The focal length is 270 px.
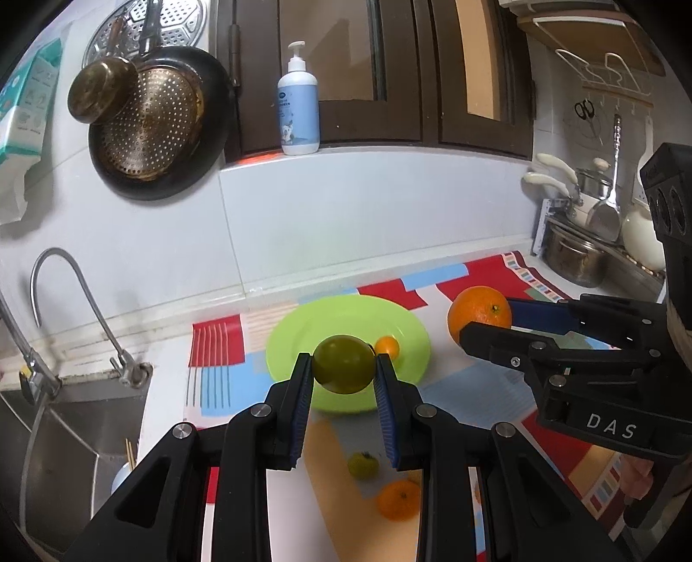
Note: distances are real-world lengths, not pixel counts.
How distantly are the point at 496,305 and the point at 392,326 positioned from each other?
0.26 meters

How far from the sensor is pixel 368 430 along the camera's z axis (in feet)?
0.84

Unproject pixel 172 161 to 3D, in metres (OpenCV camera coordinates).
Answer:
(-0.210, -0.163, 0.249)

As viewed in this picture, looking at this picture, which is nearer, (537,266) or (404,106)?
(404,106)

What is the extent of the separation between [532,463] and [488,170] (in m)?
0.55

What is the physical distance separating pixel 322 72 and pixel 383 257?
0.36 meters

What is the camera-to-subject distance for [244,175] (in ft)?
1.07

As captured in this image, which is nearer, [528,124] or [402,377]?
[402,377]

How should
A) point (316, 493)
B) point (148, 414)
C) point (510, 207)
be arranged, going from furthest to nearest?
point (510, 207)
point (148, 414)
point (316, 493)

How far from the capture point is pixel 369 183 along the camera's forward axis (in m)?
0.39

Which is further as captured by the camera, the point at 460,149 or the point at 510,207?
the point at 510,207

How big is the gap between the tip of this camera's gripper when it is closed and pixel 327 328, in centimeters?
26.0

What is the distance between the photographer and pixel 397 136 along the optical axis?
42.4 cm

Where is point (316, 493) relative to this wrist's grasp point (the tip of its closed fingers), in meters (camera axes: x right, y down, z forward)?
(-0.024, 0.153, 0.066)

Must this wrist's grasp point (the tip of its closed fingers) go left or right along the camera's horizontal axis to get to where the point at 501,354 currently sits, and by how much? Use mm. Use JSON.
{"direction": "right", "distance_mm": 75}

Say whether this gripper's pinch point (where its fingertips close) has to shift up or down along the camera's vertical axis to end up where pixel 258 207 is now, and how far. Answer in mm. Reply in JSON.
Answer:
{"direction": "up", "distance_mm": 159}

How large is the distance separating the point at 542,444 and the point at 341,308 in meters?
0.35

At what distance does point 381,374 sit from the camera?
0.343ft

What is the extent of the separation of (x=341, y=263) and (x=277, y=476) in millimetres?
338

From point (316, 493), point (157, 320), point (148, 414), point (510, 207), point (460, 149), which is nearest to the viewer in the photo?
point (316, 493)

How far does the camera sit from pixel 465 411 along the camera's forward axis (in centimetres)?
26.0

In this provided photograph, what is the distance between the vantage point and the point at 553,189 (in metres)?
0.52

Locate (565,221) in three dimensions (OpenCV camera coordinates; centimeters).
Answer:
(54.6, -17.7, 46.3)

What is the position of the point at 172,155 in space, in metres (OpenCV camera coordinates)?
(-0.209, -0.169, 0.244)

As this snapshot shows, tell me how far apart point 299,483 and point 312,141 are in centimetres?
42.8

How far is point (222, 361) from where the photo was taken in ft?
1.13

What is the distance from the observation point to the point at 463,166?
421mm
